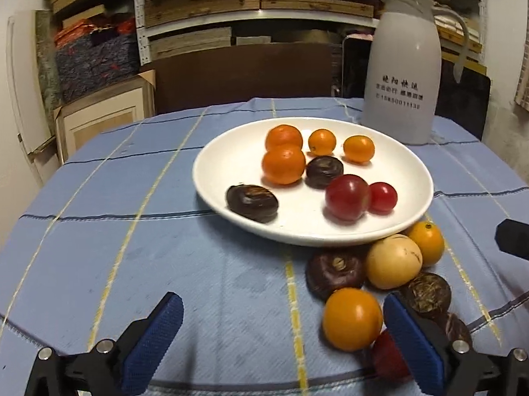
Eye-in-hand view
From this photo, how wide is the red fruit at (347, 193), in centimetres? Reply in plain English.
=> Side to side, the width of the red fruit at (347, 193) is about 3.8 centimetres.
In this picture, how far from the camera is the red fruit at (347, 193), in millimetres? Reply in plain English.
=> The camera sees the red fruit at (347, 193) at a depth of 195 millimetres.
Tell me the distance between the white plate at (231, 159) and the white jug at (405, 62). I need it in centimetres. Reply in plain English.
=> The white plate at (231, 159) and the white jug at (405, 62) sit about 31.3 centimetres from each other.
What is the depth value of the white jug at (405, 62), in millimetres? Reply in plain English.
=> The white jug at (405, 62) sits 290 millimetres from the camera.
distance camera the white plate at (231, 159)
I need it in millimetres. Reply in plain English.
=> The camera sees the white plate at (231, 159) at a depth of 289 millimetres.
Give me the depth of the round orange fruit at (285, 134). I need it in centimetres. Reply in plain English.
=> The camera is separated from the round orange fruit at (285, 134) by 27.5 centimetres.
